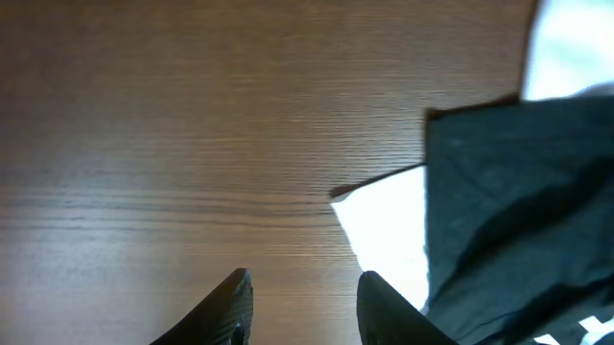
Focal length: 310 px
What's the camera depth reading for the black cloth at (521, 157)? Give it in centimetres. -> Around 19.2 cm
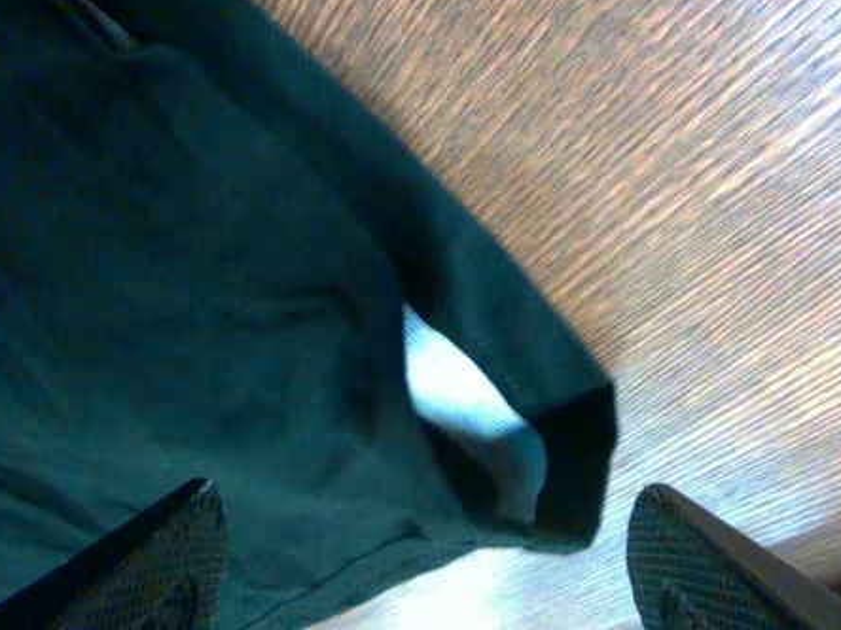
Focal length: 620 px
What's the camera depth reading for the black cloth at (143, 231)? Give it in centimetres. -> Around 15.5 cm
